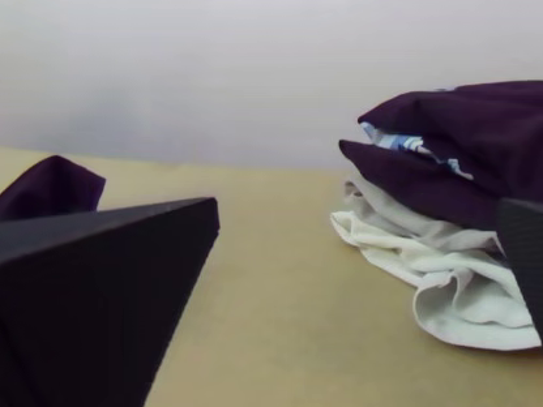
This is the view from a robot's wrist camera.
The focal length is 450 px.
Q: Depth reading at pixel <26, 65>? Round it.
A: 85 centimetres.
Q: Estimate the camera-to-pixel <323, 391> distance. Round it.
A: 25 centimetres.
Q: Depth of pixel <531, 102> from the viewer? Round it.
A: 30 centimetres.
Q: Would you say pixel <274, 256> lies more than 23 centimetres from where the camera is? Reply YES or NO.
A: YES.
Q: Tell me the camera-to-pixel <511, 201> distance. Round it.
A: 9 centimetres.
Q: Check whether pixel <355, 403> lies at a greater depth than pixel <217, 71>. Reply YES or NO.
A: NO.
